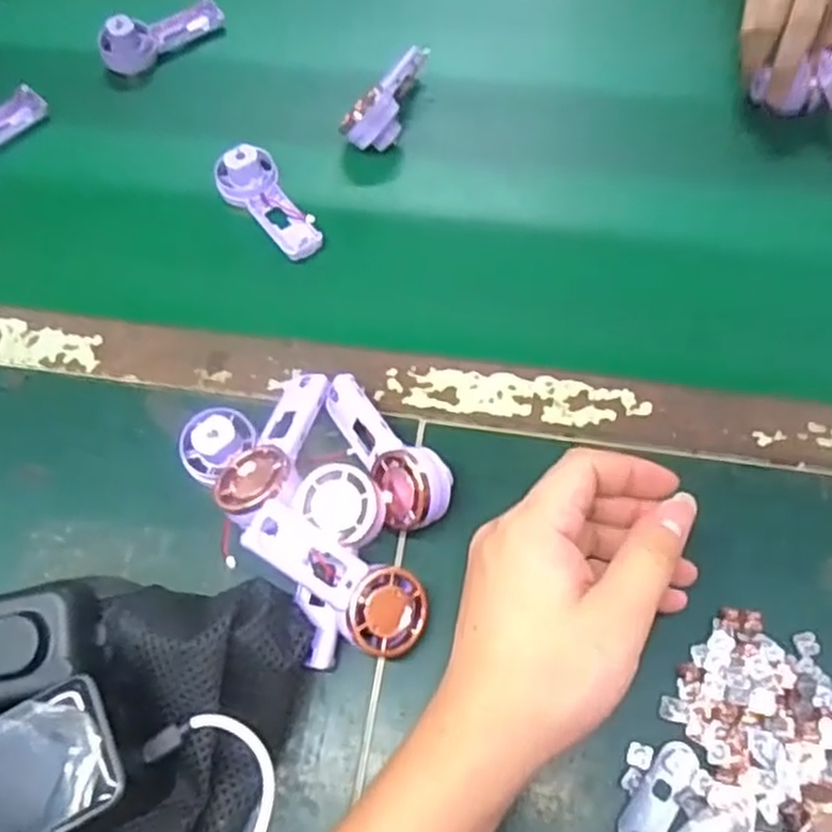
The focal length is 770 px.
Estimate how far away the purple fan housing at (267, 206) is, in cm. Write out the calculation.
Endpoints: (228, 149), (304, 260)
Real size ≈ 8.5 cm
Size in the image = √((304 − 228)² + (260 − 149)²) = 135 px
Distance from the camera = focal length × real size ÷ size in the image = 770 × 8.5 ÷ 135 = 48.5 cm
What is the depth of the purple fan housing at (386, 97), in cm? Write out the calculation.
Endpoints: (429, 50), (353, 146)
Real size ≈ 8.4 cm
Size in the image = √((429 − 353)² + (146 − 50)²) = 122 px
Distance from the camera = focal length × real size ÷ size in the image = 770 × 8.4 ÷ 122 = 53.0 cm
